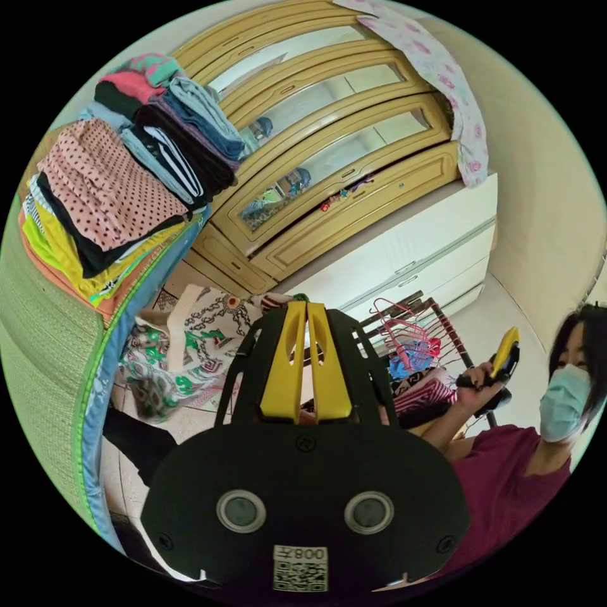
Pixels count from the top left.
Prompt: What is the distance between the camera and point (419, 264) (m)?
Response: Maybe 1.767 m.

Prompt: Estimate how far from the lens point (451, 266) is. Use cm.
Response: Roughly 182.1 cm.

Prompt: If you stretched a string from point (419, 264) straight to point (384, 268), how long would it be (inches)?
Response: That's roughly 18.8 in.

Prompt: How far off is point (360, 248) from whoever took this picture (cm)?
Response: Depth: 151.2 cm.

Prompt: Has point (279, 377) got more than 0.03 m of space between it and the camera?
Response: yes

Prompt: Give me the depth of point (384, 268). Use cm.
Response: 175.3 cm or so.

